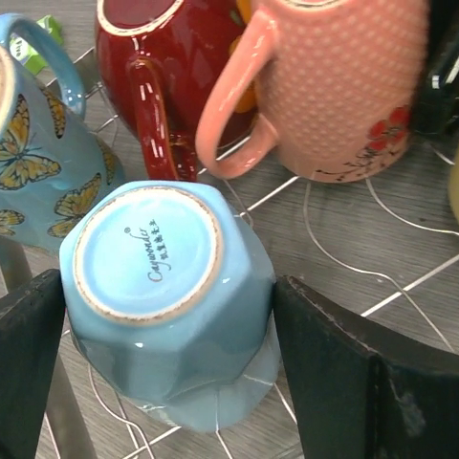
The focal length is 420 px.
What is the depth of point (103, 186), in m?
0.251
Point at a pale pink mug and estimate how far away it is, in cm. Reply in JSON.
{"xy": [330, 53], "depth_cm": 15.0}
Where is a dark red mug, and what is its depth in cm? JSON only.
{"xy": [166, 40], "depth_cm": 20.2}
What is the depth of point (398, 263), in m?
0.243
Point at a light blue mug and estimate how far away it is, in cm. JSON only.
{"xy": [169, 277], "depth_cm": 11.3}
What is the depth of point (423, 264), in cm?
23.8
